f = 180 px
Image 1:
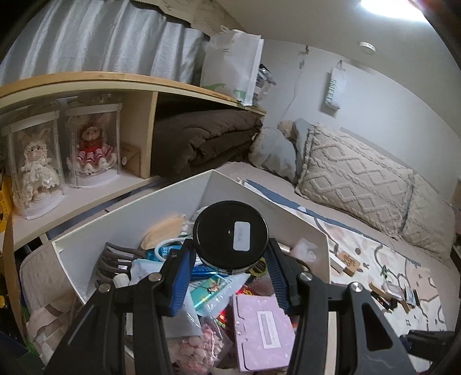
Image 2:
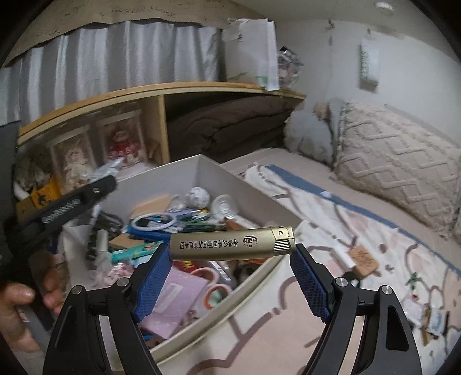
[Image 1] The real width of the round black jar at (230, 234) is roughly forty-seven millimetres.
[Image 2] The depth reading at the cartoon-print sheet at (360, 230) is three hundred fifty-seven millimetres.
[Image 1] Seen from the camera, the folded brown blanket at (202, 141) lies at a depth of five hundred two millimetres.
